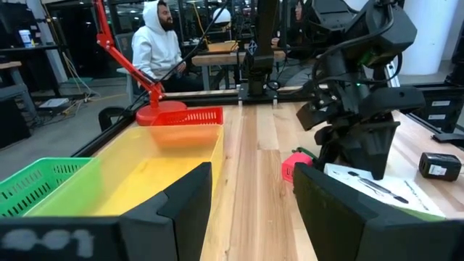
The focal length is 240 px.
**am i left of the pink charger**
yes

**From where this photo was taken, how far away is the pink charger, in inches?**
14.9

